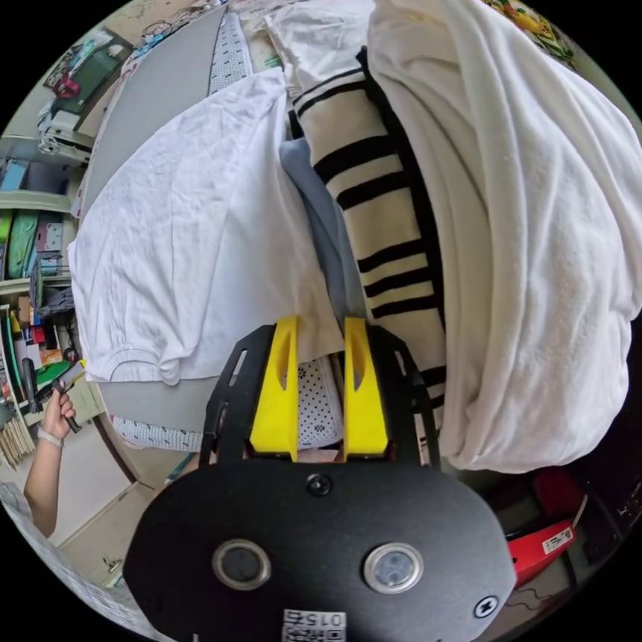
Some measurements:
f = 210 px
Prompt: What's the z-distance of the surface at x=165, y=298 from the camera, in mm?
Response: It's about 247 millimeters away.

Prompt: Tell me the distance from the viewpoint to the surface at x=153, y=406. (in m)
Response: 0.284 meters from the camera.

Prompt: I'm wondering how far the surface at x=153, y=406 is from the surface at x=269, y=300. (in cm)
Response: It's about 29.8 centimeters.

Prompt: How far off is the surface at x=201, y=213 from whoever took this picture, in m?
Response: 0.215 meters or so.

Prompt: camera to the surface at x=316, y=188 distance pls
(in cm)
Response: Estimated at 17.9 centimeters.

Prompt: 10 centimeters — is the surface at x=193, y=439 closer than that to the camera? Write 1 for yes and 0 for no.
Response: 0

